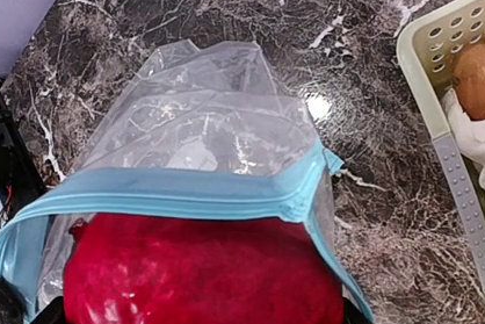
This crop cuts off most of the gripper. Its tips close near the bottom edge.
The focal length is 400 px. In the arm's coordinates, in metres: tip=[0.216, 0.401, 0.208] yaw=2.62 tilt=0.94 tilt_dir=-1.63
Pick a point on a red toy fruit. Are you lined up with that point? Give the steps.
Red toy fruit: at (200, 299)
Where the gripper would land if it went straight down: (201, 321)
Error right in the picture ≈ 0.016 m
Error up in the picture ≈ 0.008 m
Picture right, in the arm's axes = (cos(yaw), sin(yaw)) = (cos(2.62), sin(2.62)) = (-0.867, 0.498)
Picture up, in the arm's axes = (-sin(yaw), cos(yaw)) = (-0.498, -0.867)
Move = error right · picture right + error up · picture up = 0.016 · (-0.867, 0.498) + 0.008 · (-0.498, -0.867) = (-0.018, 0.001) m
Target = tip + move = (0.216, 0.401) + (-0.018, 0.001) = (0.198, 0.402) m
Length of the move = √((-0.018)² + 0.001²) = 0.018 m
Lined up (within 0.02 m)? 0.018 < 0.02, so yes
